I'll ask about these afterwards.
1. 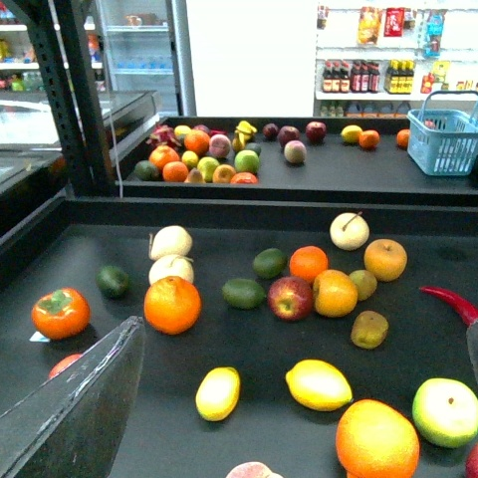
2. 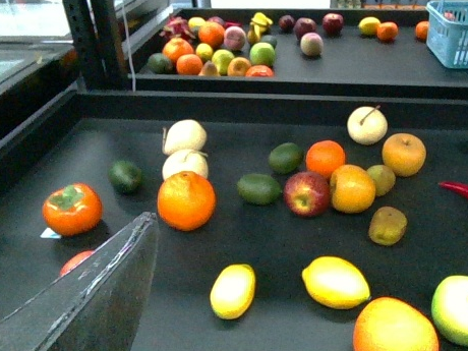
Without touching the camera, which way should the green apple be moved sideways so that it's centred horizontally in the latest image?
left
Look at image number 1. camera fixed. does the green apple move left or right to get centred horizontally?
left
